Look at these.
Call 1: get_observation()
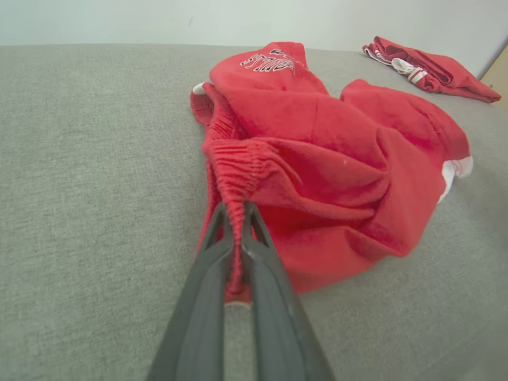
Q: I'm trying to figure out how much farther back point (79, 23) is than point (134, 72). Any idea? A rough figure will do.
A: about 19 cm
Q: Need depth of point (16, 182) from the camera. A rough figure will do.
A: about 14 cm
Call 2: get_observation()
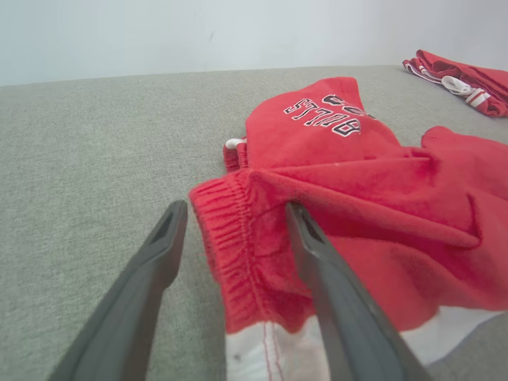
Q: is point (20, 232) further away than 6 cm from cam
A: yes
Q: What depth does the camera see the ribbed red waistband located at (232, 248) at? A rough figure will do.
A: about 11 cm
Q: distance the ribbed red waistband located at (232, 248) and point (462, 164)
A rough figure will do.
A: about 15 cm
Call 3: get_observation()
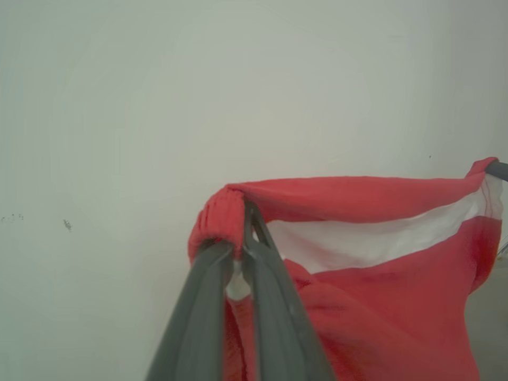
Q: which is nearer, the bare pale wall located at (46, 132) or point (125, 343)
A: the bare pale wall located at (46, 132)
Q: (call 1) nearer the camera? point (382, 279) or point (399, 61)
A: point (382, 279)
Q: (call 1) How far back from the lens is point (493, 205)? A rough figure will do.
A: about 26 cm
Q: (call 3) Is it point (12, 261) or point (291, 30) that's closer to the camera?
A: point (12, 261)
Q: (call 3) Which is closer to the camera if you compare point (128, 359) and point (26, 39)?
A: point (26, 39)
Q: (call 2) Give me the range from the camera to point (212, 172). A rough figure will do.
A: about 18 cm
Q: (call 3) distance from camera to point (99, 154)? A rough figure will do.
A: about 21 cm
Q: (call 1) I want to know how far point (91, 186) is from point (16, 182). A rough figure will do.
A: about 5 cm
